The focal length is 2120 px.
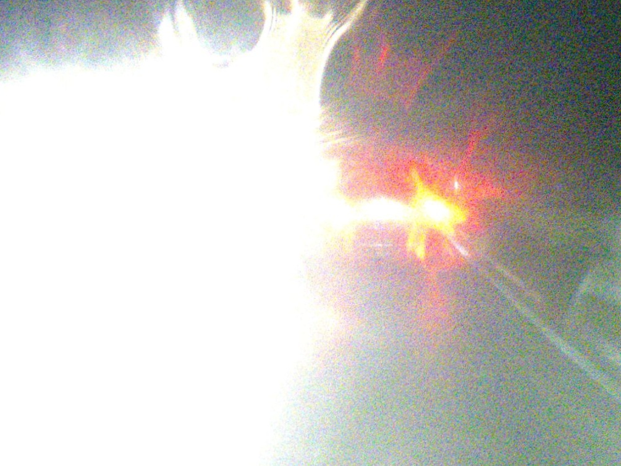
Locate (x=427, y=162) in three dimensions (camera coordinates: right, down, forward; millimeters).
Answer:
(1717, -1030, 31081)

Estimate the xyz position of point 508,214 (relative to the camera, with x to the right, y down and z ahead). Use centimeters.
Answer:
(291, -28, 3107)

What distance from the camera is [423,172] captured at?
102ft

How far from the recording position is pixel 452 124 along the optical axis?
31.0 m

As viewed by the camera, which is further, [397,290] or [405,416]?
[397,290]

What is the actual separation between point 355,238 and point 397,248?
0.63 meters

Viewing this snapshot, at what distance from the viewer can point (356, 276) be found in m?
31.1

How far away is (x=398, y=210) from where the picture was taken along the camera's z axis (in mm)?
31075

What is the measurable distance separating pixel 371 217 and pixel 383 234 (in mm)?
302

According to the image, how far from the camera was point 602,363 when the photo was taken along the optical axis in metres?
16.4

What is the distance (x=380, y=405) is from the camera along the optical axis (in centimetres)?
1349

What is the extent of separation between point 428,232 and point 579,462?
65.9ft

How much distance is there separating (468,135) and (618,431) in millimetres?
19197

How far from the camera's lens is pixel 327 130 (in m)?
30.9

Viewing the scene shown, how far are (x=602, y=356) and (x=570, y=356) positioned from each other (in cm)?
26

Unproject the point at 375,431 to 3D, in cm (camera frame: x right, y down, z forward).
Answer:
(38, 115, 1239)

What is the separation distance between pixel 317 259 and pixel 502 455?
2017cm

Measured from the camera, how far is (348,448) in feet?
36.4

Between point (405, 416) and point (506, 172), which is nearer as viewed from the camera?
point (405, 416)

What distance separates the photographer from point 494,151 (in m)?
30.9
